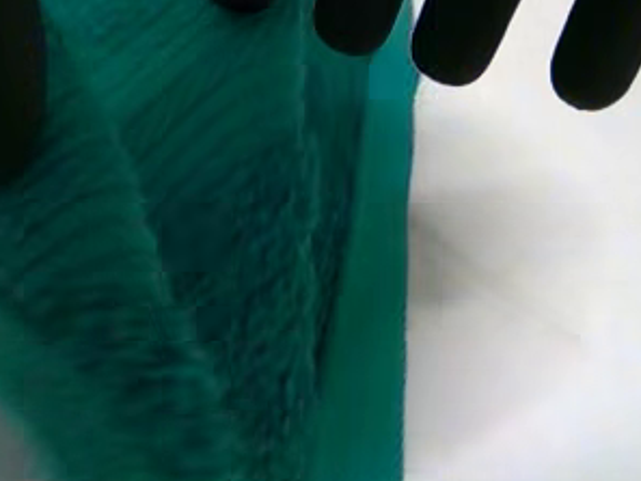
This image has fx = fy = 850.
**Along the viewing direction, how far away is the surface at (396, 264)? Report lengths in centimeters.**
That's 18.6 centimeters.

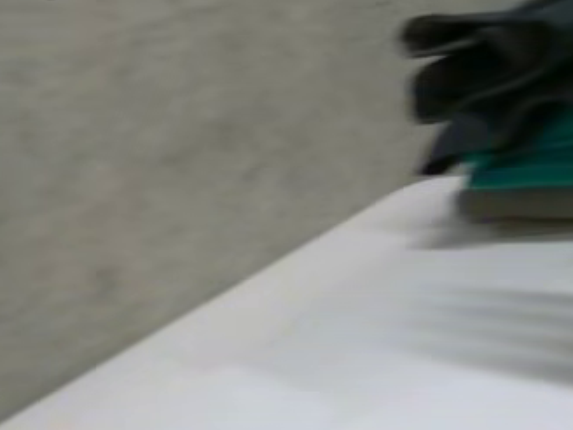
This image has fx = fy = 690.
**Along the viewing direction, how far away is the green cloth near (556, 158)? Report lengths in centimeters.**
That's 51.5 centimeters.

